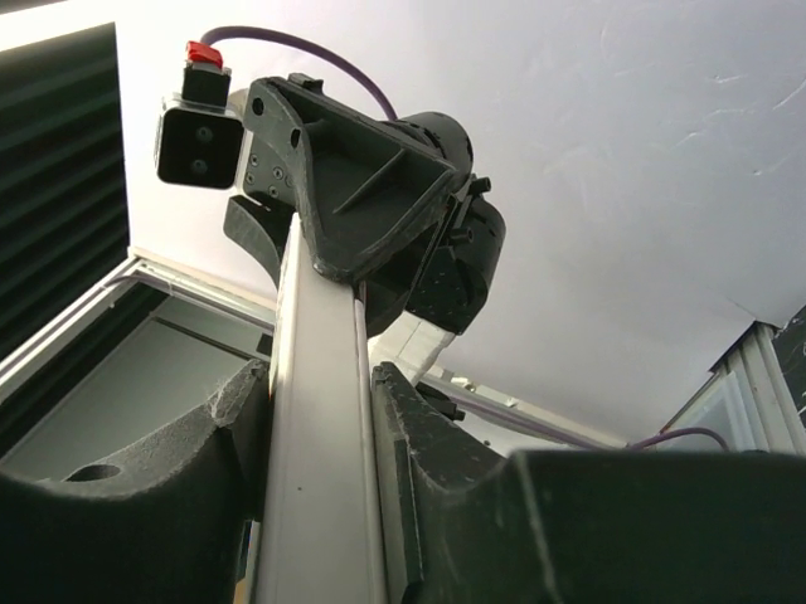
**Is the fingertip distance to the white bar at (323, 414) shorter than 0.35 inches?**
no

